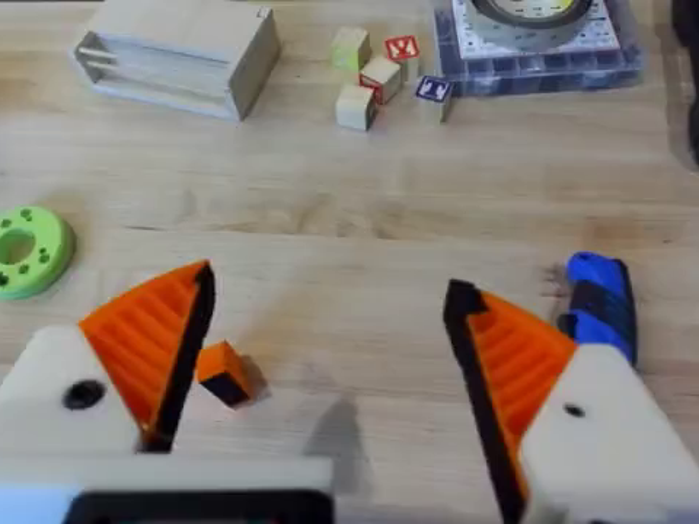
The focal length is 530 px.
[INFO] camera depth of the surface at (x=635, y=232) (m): 0.463
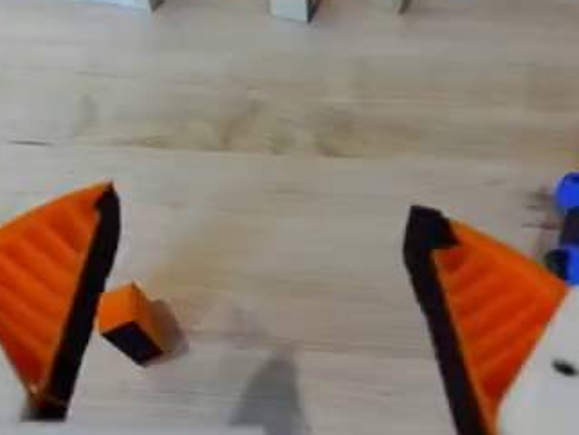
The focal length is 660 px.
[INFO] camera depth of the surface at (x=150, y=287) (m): 0.435
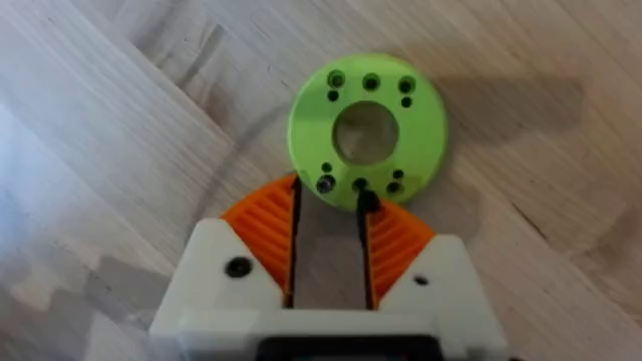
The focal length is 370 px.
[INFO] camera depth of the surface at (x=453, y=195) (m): 0.220
